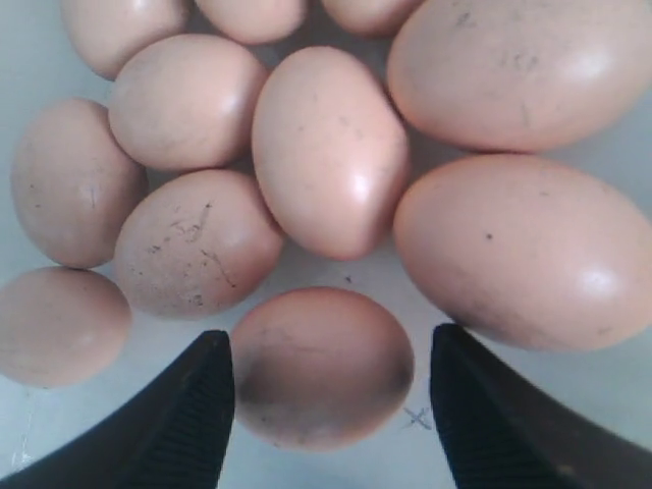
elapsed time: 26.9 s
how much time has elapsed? 26.9 seconds
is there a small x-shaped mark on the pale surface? yes, there's a small dark x near the gripper fingers.
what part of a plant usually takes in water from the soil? the roots usually take in water from the soil.
How much space is there between your fingertips and the brown eggs at x=320, y=372 (cm)? 0.9 cm
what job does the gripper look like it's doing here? picking up or sorting eggs
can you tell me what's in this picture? a bunch of brown eggs sits on a pale surface, with two dark gripper fingers on either side of one of them.
